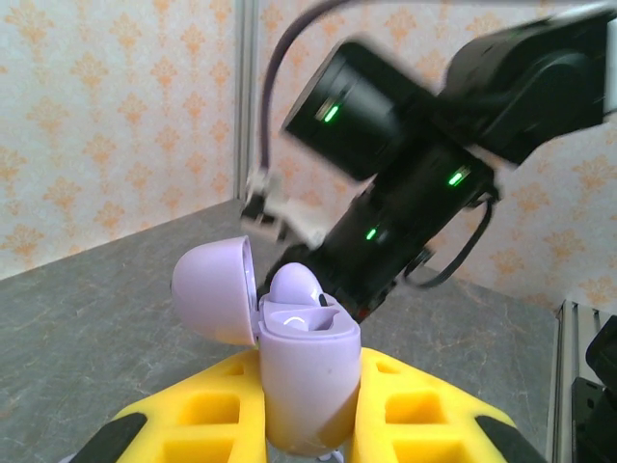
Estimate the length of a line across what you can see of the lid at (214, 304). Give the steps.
Actual size ~ 1.9 cm
Opposite edges: (208, 243), (219, 341)
Size in pixels = sqrt((219 - 208)**2 + (341 - 243)**2) = 99 px
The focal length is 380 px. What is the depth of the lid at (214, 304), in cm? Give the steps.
Depth = focal length * actual size / size in pixels = 380 * 1.9 / 99 = 7.3 cm
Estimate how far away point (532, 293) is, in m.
0.677
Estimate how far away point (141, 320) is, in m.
0.502
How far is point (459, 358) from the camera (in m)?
0.494
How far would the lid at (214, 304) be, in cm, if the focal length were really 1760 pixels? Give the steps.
Depth = focal length * actual size / size in pixels = 1760 * 1.9 / 99 = 33.8 cm
